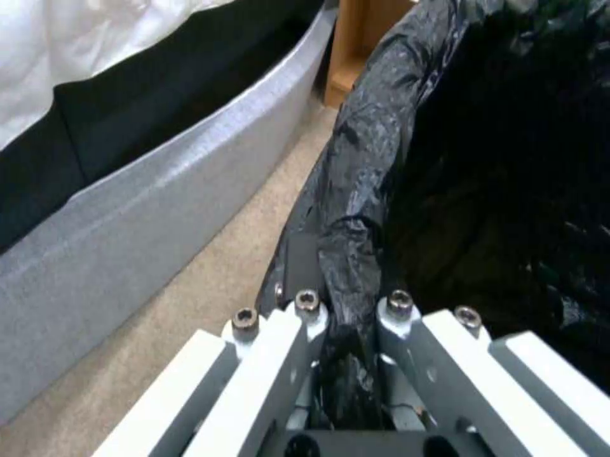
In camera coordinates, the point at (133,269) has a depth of 44.3 cm.
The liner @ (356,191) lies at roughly 11.8 cm from the camera.
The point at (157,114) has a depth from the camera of 41.3 cm.
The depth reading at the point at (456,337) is 7.8 cm.
